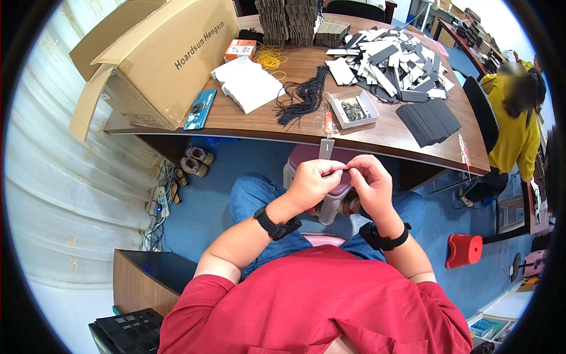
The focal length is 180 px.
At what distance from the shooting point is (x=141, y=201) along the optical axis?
3.370 ft

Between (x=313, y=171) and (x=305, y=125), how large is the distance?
0.187 m

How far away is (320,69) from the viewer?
19.92 inches

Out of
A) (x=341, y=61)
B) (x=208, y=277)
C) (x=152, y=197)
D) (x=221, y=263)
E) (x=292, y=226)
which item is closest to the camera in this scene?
(x=208, y=277)

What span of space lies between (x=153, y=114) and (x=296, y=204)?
1.533 ft

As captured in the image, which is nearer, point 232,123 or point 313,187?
point 313,187

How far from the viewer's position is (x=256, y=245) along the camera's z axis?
0.317 meters

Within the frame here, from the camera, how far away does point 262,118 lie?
462mm

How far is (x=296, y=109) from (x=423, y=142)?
36.1cm

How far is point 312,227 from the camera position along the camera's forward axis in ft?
3.480

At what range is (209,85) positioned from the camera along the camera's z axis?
0.545 m

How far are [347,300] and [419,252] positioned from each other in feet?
0.720

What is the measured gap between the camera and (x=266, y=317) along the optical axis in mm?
158

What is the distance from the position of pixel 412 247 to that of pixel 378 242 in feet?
0.254

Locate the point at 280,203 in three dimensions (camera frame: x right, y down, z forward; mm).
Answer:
(-4, 56, 314)

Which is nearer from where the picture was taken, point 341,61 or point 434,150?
point 434,150

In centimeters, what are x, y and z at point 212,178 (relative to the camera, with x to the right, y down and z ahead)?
(-50.6, 5.1, 124.6)

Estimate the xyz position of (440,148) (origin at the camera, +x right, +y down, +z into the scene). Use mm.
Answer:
(456, -66, 376)

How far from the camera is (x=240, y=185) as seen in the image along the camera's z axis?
564 mm

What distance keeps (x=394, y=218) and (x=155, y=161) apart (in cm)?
149.3

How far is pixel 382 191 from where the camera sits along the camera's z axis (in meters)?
0.275

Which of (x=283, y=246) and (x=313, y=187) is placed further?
(x=283, y=246)

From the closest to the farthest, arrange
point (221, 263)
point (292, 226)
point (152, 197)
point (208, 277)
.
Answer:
1. point (208, 277)
2. point (221, 263)
3. point (292, 226)
4. point (152, 197)
